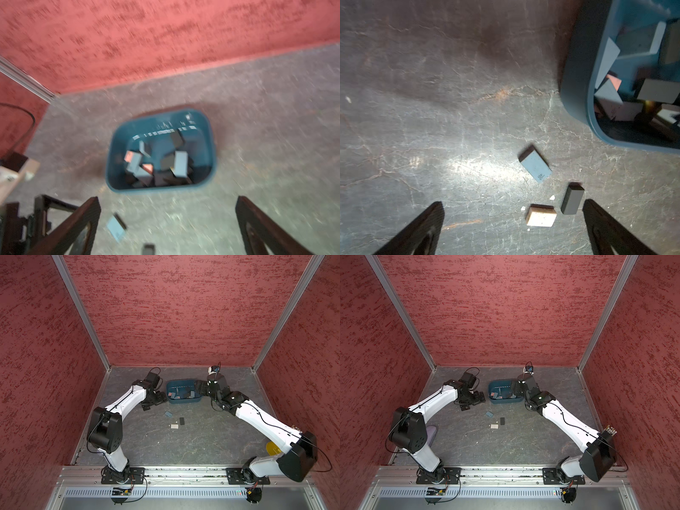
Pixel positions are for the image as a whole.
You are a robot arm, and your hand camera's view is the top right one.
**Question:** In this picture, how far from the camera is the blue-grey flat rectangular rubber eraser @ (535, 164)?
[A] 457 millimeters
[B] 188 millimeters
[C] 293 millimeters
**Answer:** [B]

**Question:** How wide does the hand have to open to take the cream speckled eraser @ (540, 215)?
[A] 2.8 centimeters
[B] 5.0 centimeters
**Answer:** [A]

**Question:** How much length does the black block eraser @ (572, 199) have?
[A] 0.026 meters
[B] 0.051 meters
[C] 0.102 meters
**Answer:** [B]

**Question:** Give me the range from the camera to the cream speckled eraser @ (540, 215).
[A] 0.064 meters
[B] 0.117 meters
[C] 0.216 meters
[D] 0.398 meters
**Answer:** [C]

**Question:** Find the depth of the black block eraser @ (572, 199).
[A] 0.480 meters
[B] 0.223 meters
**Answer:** [B]

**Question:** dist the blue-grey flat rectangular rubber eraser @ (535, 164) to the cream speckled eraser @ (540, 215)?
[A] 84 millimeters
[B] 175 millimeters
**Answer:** [A]

